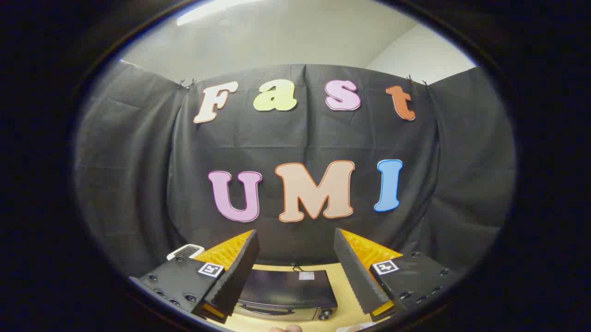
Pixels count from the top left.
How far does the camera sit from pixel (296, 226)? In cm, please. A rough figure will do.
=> 66 cm
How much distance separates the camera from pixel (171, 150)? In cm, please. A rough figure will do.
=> 69 cm
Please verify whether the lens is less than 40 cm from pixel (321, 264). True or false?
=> false
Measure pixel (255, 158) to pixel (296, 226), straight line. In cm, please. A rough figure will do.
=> 41 cm
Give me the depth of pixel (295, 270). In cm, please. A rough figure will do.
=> 61 cm
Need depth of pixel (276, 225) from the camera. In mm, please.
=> 663 mm
